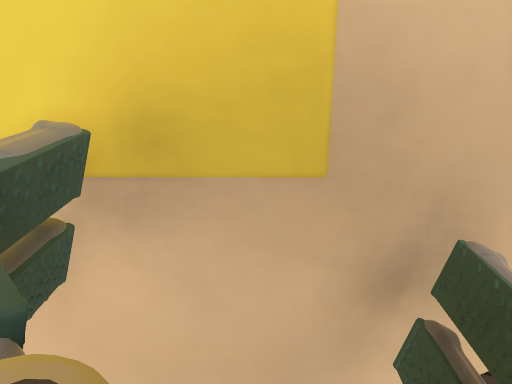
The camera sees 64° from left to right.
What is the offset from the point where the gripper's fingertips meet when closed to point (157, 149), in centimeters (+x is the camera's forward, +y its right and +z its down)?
(1.8, -3.6, -3.6)

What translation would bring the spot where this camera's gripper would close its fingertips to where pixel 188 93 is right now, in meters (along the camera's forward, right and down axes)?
(0.011, -0.023, -0.055)

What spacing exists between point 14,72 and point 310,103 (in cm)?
10.0

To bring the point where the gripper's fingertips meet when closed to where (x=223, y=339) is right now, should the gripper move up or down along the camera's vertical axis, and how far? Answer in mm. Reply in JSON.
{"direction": "down", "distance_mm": 42}

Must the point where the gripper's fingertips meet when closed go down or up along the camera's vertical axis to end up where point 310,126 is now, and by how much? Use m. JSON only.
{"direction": "up", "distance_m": 0.044}

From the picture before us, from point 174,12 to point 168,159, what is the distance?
4.9 centimetres

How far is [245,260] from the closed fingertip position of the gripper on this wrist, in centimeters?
3.4

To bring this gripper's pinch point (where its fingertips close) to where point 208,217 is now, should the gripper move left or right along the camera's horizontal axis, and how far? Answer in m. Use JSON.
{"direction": "left", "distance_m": 0.019}

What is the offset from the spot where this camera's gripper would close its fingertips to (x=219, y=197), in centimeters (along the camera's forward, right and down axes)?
(2.5, -1.4, -1.9)

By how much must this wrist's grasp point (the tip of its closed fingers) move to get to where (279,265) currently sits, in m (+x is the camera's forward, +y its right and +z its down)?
(0.034, 0.009, 0.008)

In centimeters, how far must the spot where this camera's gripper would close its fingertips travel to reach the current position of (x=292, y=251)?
3.5

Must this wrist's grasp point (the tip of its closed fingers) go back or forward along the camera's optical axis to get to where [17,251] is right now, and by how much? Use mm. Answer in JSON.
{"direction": "back", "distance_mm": 25}

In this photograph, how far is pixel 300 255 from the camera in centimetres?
16.0

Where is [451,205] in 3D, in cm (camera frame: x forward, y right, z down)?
(15.3, 7.3, 0.5)

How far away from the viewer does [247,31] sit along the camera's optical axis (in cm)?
13.2

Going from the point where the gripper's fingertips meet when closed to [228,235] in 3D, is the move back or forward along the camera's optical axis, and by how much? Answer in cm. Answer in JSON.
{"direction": "forward", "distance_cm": 3.0}

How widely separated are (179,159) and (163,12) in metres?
0.049

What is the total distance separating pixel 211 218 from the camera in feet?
0.508

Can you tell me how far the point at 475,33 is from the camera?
0.434ft

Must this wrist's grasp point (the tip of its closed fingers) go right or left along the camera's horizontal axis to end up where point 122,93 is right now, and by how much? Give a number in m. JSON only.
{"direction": "left", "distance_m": 0.046}
